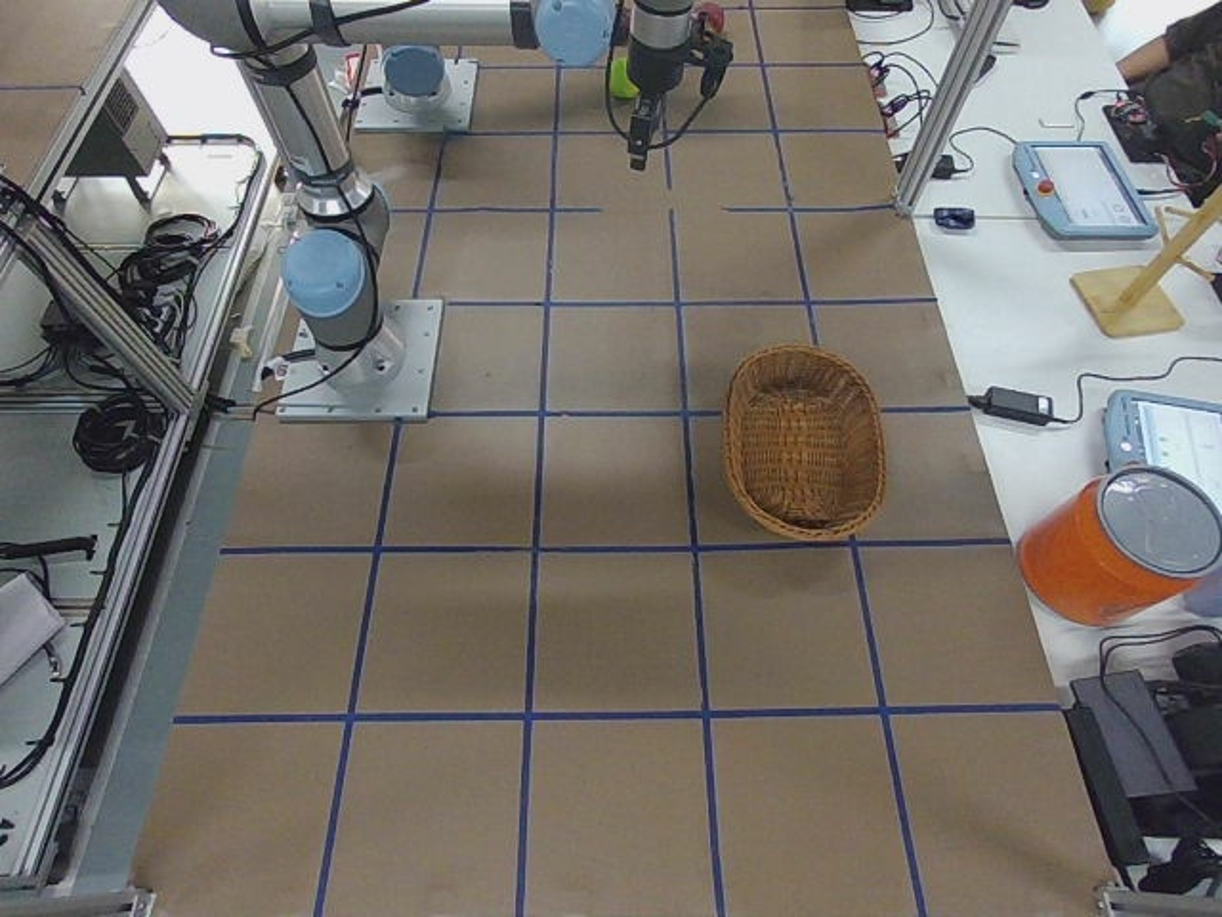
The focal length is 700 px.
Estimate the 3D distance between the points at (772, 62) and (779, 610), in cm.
132.6
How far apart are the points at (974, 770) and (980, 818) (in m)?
0.055
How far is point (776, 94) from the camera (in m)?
1.612
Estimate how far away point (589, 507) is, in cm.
109.7
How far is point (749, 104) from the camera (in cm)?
158.5
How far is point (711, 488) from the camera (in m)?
1.112
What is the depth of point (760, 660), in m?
0.980
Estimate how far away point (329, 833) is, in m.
0.879
